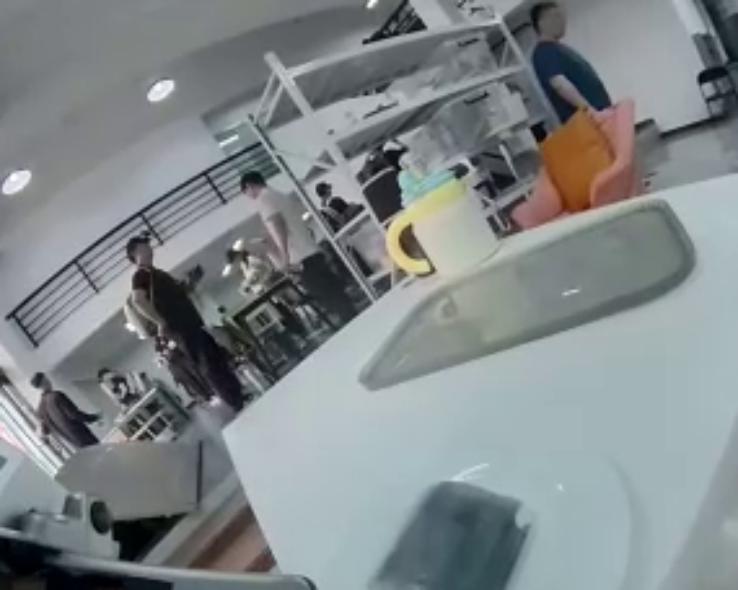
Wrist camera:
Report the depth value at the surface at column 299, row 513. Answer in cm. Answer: Approx. 28.7 cm
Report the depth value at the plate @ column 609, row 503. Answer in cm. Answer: Approx. 12.4 cm
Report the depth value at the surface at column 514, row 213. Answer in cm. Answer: Approx. 223.9 cm
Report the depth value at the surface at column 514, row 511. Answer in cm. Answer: Approx. 13.9 cm
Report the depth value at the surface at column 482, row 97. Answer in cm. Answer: Approx. 243.8 cm
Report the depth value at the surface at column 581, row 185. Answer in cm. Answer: Approx. 199.6 cm
